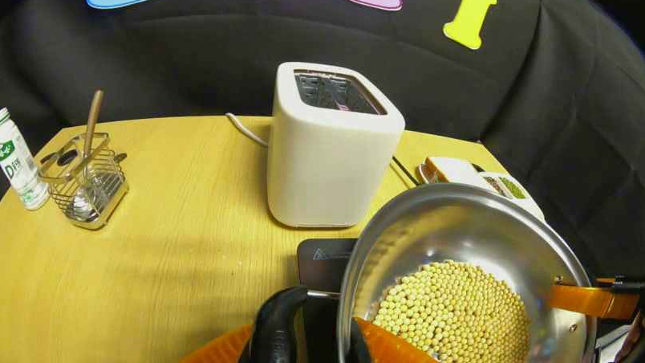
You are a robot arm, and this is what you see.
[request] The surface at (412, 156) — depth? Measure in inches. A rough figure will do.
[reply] 19 in.
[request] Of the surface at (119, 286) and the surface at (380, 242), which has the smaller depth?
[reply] The surface at (380, 242).
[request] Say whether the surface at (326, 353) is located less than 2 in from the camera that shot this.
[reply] Nope.
